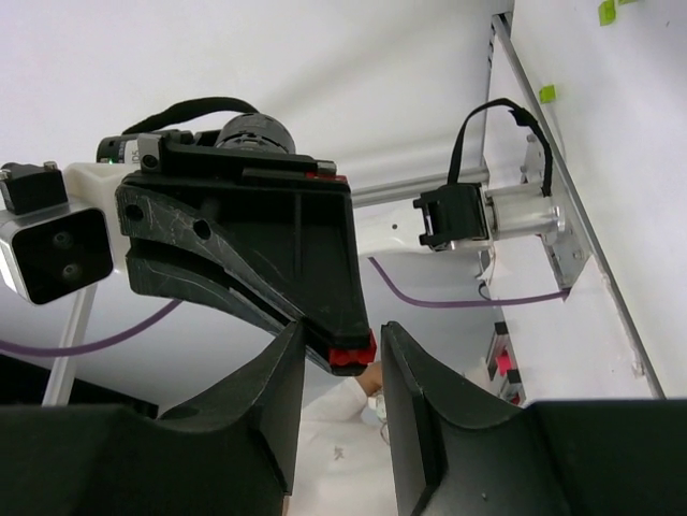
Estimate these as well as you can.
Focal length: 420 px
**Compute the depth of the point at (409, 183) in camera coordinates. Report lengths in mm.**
947

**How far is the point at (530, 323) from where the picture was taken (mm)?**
740

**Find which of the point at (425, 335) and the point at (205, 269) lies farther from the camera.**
point at (425, 335)

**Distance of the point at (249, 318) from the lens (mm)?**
181

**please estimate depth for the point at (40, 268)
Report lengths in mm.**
193

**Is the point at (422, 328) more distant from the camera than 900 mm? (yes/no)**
yes

